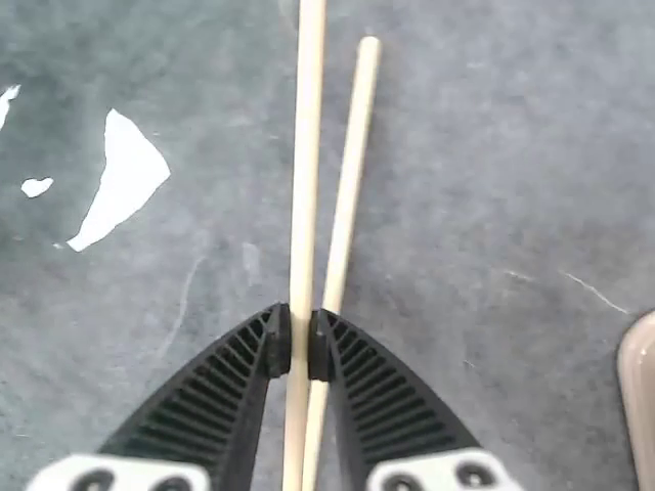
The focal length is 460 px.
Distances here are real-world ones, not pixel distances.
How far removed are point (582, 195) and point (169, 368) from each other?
0.152 m

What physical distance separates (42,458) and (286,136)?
0.463ft

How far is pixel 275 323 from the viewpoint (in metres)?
0.115

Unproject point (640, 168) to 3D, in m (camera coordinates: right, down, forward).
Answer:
(0.102, -0.026, 0.155)

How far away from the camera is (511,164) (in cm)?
15.3

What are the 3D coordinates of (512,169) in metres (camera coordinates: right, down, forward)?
(0.058, -0.025, 0.153)

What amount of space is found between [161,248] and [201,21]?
72 mm

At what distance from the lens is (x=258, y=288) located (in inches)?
6.12

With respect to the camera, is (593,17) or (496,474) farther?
(593,17)

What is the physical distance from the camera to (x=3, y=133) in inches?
5.65

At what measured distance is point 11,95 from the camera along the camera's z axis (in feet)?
0.465

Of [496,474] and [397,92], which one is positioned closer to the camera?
[496,474]

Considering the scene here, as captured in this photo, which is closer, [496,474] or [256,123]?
[496,474]

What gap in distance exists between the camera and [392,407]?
9.0 centimetres

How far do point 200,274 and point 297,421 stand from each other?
5.8 centimetres

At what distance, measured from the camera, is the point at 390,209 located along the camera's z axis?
153 mm

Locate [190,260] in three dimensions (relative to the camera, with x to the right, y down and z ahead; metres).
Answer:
(-0.048, 0.005, 0.153)

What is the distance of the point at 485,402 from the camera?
0.546ft

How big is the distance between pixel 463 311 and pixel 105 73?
139 mm

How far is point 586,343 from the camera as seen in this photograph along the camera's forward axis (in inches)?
6.49

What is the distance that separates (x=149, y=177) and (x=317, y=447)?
10.9cm
